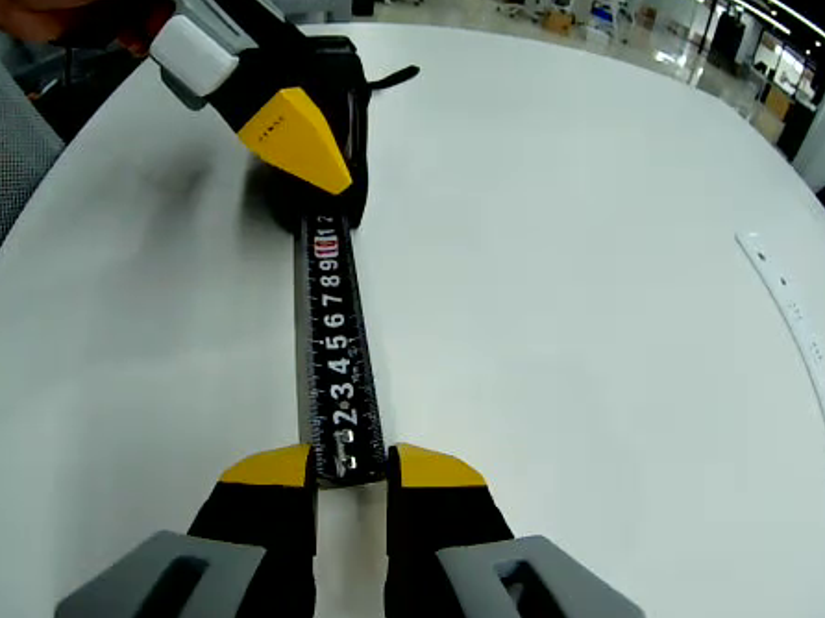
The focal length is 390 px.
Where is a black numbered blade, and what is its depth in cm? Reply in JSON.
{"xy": [346, 443], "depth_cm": 11.2}
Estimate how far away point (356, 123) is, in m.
0.18
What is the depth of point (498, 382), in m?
0.15
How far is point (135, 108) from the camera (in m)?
0.32
